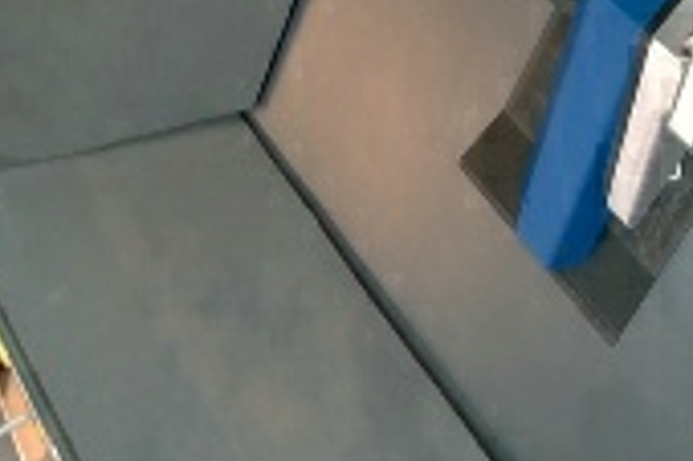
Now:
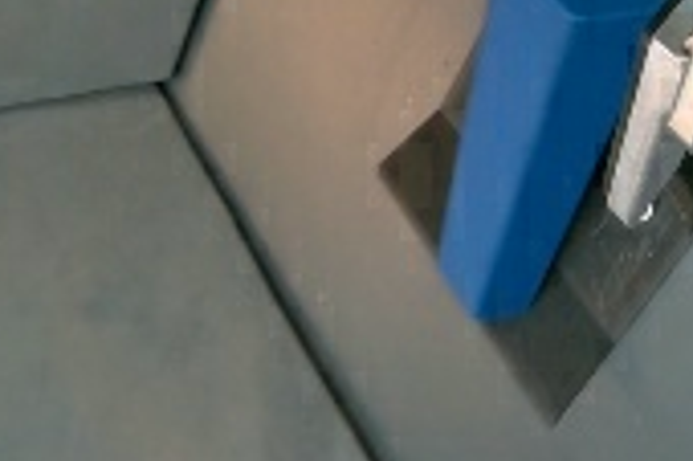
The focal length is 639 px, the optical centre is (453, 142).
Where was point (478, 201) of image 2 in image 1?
[559, 173]
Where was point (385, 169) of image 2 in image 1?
[464, 163]
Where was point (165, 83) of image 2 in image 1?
[247, 112]
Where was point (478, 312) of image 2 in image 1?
[551, 264]
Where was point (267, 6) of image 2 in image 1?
[342, 39]
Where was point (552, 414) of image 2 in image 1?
[613, 334]
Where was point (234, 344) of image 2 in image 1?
[329, 324]
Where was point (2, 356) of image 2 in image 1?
[133, 353]
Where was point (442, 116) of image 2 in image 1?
[506, 116]
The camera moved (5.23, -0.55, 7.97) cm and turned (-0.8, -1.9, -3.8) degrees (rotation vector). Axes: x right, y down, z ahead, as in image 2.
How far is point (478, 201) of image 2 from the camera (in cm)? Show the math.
Match in image 1: (559, 173)
Lens distortion: small, but non-square pixels can throw off triangulation
Depth by eye ≈ 23.1 cm
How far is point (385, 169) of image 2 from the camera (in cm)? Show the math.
Match in image 1: (464, 163)
Lens distortion: small
Corrected for the turn = (464, 163) rotated by (0.8, 1.9, 3.8) degrees = (484, 155)
Shift in x = 484 − 385 = 99 px
Pixels from centre = 484 − 453 = 31 px
Depth = (focal length × move right − pixels from centre × move ahead) ÷ shift = (639 × 5.23 − 31 × 7.97) ÷ 99 = (3341.97 − 247.07) ÷ 99 = 3094.9 ÷ 99 = 31.3 cm
